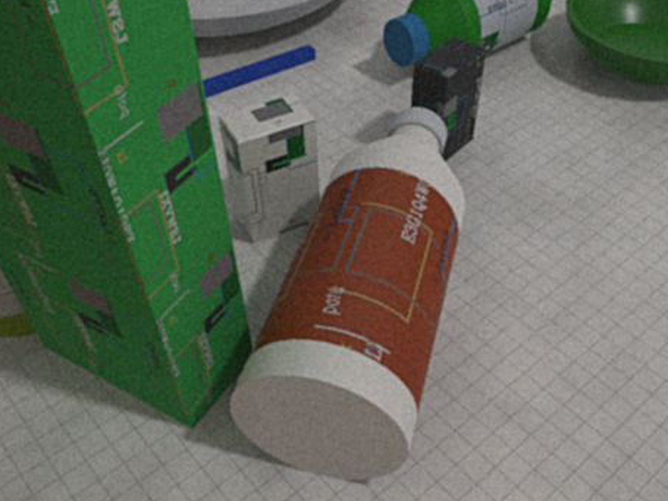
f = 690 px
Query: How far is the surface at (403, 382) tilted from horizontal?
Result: 55°
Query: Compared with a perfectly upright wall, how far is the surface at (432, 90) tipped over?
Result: 0°
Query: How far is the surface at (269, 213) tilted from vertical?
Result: 0°
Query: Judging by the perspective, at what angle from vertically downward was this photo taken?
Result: 45°
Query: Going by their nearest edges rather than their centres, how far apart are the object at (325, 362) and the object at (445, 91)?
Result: 1.4 centimetres
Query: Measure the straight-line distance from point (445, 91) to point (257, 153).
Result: 10.9 centimetres
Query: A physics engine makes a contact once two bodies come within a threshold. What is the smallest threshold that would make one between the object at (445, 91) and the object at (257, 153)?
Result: 7.1 centimetres
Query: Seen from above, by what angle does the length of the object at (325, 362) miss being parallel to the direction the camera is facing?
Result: 17°
